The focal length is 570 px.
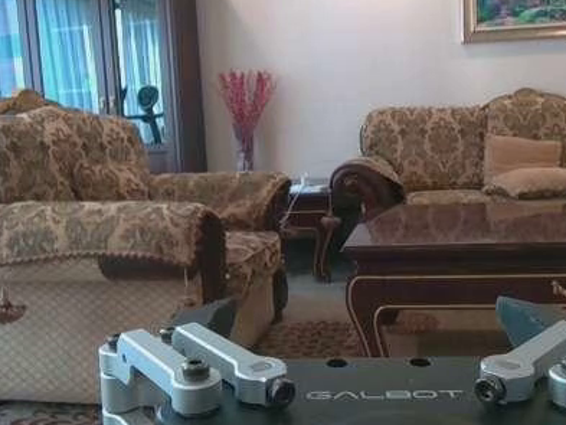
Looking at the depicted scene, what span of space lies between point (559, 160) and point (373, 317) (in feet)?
6.816

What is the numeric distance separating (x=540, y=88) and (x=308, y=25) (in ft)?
5.232

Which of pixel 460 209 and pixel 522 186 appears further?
pixel 522 186

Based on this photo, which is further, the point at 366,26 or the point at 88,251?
the point at 366,26

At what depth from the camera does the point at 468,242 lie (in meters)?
1.641

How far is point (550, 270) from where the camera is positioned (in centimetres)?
161.3

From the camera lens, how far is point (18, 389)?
1.898 meters

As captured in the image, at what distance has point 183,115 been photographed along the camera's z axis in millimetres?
3749

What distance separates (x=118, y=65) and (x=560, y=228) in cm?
296.9

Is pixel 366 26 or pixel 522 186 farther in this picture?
pixel 366 26

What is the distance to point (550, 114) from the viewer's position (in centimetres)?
326.5

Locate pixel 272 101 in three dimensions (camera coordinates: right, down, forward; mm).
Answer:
(-67, -771, 3927)

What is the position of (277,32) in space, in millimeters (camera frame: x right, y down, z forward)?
(-39, -1239, 3857)

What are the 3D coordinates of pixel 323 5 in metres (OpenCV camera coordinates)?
(0.272, -1.405, 3.755)

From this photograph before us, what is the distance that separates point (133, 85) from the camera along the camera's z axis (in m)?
3.777

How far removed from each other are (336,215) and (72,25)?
87.61 inches

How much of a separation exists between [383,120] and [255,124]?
34.95 inches

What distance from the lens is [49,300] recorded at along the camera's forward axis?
6.030 ft

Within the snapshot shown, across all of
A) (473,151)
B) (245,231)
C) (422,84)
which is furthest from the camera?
(422,84)

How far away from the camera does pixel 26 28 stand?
3841 millimetres

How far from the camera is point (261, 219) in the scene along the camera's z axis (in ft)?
7.855

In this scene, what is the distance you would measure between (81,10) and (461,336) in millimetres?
3120

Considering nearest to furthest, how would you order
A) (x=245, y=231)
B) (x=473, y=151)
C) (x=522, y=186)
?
(x=245, y=231)
(x=522, y=186)
(x=473, y=151)
